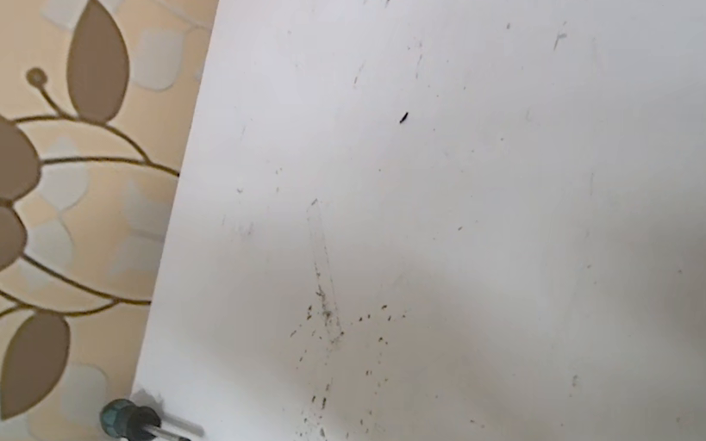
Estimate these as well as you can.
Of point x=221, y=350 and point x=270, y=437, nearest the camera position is point x=270, y=437.
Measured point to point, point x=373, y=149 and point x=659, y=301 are 16.6 cm apart.
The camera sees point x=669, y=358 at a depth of 15.1 cm.
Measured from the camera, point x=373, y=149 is 29.6 cm away.
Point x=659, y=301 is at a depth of 15.8 cm.
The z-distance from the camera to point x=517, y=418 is 18.7 cm.
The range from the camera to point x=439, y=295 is 23.1 cm.
